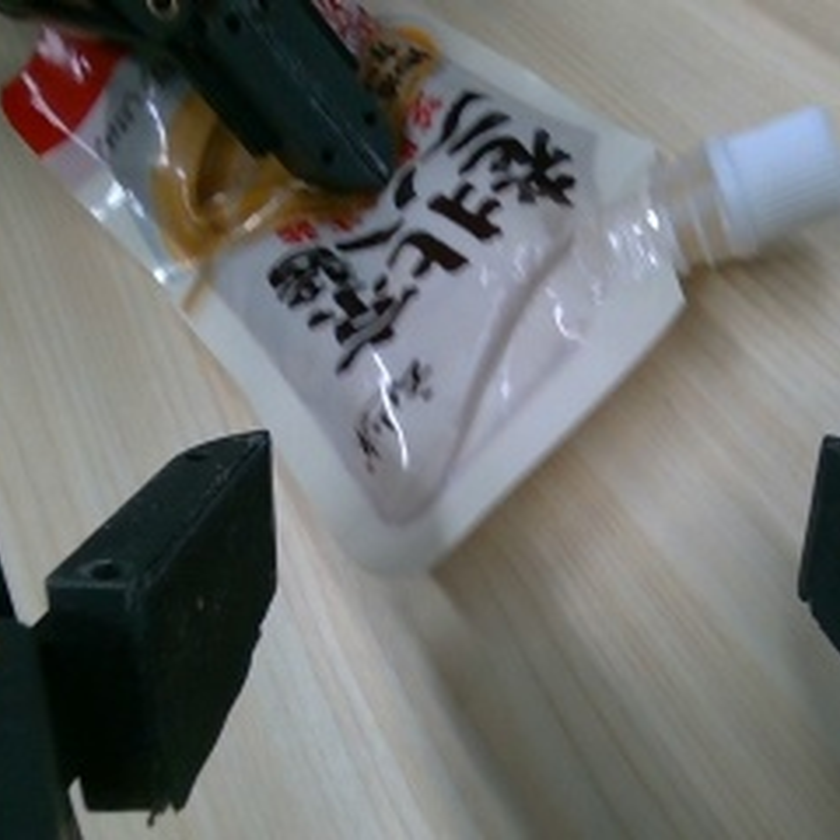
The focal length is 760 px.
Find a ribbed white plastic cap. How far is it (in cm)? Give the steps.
Pixel: (778, 162)
Opposite edges: (762, 127), (795, 230)
Apparent span = √((795 − 762)² + (230 − 127)²) = 108 px
Actual span ≈ 1.8 cm
Depth = focal length × actual span ÷ apparent span = 760 × 1.8 ÷ 108 = 12.7 cm
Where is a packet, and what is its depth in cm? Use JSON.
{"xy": [418, 320], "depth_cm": 12.6}
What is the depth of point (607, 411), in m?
0.131
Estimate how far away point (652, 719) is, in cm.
11.0
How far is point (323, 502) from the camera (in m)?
0.127
